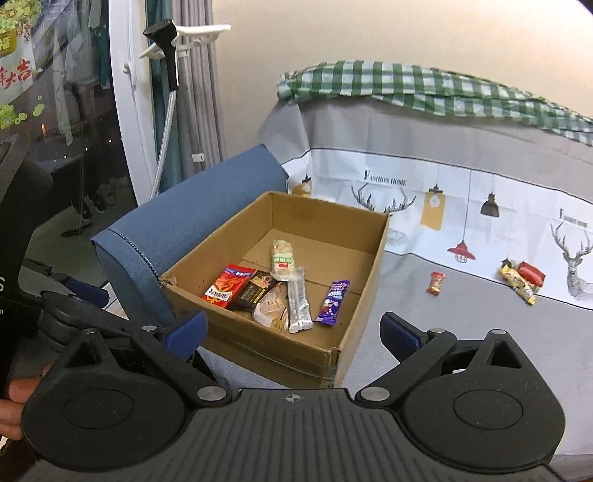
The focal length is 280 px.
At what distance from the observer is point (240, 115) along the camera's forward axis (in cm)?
109.3

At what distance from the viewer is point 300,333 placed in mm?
417

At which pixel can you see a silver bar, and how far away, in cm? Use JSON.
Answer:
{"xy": [299, 304], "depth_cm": 45.5}

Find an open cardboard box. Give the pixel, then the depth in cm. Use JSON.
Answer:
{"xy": [274, 350], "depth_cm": 32.9}

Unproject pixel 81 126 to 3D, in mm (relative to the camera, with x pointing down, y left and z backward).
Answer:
(-668, 1177, -1086)

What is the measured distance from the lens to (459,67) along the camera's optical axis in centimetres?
62.6

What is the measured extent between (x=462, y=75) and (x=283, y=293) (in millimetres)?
808

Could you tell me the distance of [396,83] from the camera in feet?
2.137

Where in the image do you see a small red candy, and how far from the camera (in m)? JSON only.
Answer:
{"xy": [436, 284], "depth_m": 0.525}

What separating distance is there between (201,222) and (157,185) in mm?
494

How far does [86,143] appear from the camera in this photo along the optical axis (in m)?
1.166

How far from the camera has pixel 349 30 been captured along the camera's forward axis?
0.722 meters

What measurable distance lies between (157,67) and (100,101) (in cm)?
59.1

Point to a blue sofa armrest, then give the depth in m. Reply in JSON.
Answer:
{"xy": [178, 223], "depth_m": 0.482}

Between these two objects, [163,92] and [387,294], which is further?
[163,92]

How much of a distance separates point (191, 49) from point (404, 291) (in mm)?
994

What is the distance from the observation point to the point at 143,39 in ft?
2.558

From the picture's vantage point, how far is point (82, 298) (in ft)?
0.605

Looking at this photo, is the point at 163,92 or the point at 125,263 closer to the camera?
the point at 125,263

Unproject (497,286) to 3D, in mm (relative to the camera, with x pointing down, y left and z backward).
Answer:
(90, -466, -508)

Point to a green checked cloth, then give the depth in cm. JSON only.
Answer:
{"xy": [426, 91], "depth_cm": 62.3}

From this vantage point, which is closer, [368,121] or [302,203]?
[302,203]

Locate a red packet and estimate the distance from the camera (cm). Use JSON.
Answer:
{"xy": [228, 286], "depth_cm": 48.7}
